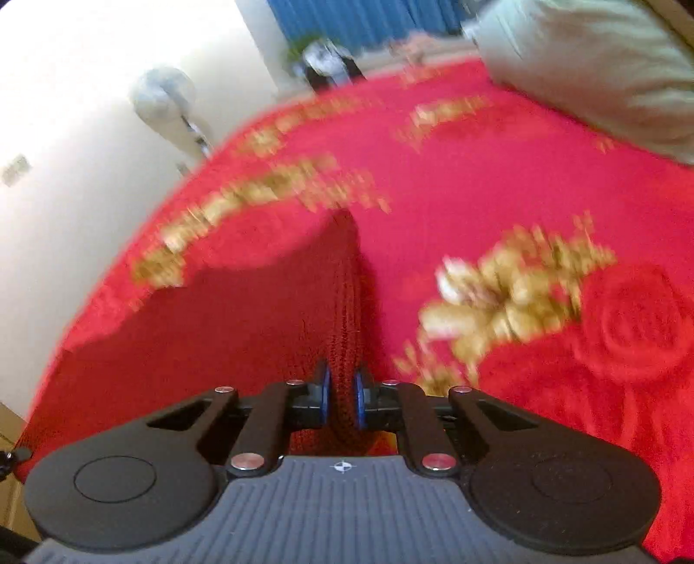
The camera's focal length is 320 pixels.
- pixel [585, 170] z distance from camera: 36cm.
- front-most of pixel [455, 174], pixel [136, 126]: Pixel [455, 174].
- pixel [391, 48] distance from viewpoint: 153cm.
